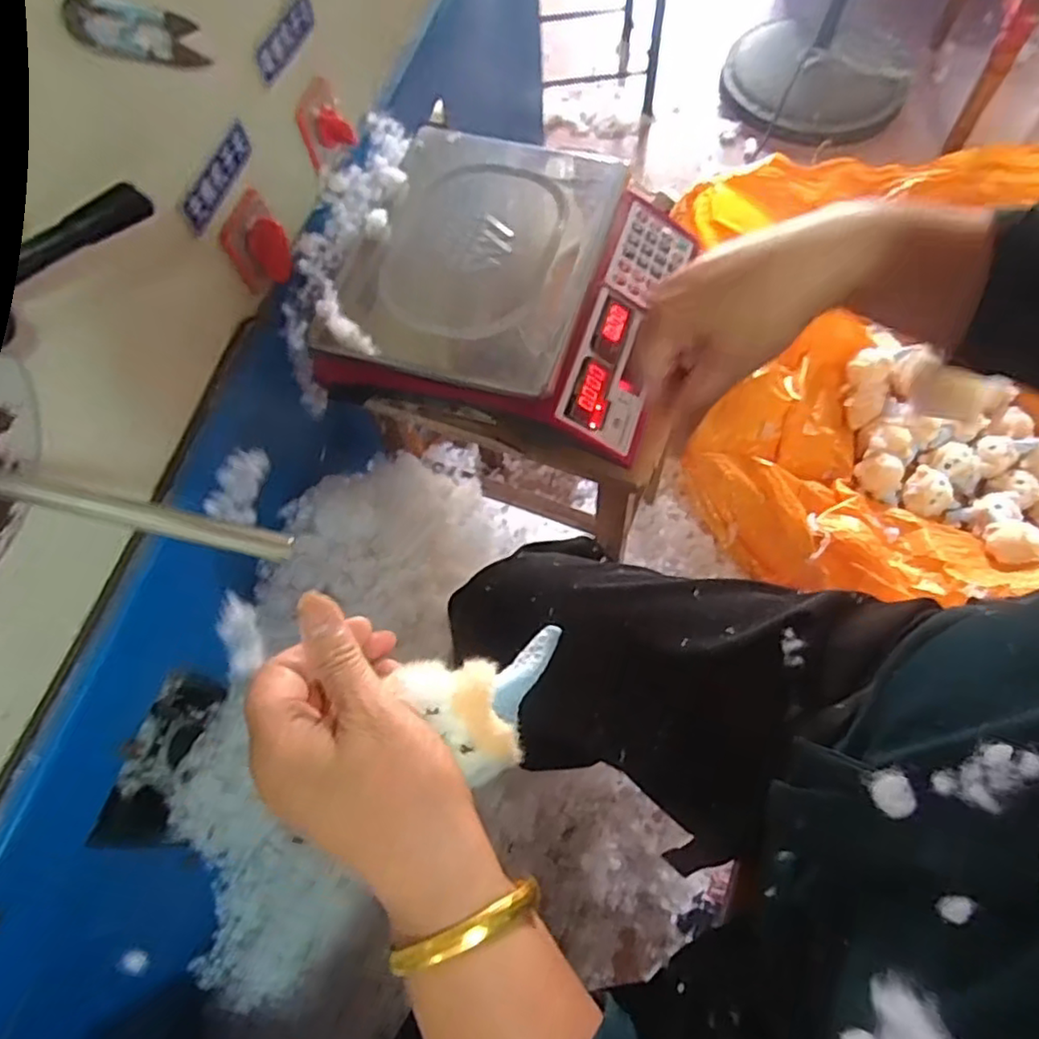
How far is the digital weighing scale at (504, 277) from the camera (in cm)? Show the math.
Edges: (311, 327), (643, 413)
Actual span ≈ 33.5 cm
Span in pixels = √((643 - 311)² + (413 - 327)²) = 343 px
Focal length ≈ 640 px
Depth = focal length × actual span / span in pixels = 640 × 33.5 / 343 = 62.5 cm
